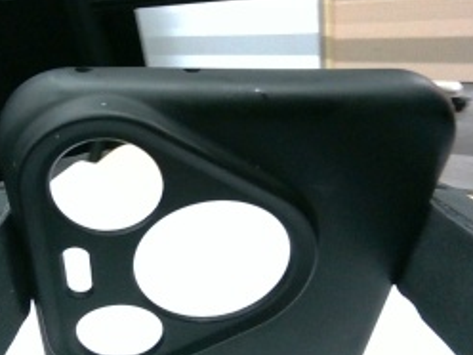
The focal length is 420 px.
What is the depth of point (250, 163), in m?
0.07
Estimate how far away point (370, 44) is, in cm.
129.4
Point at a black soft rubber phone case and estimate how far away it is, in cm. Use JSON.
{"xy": [315, 144], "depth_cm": 7.1}
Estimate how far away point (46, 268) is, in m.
0.08
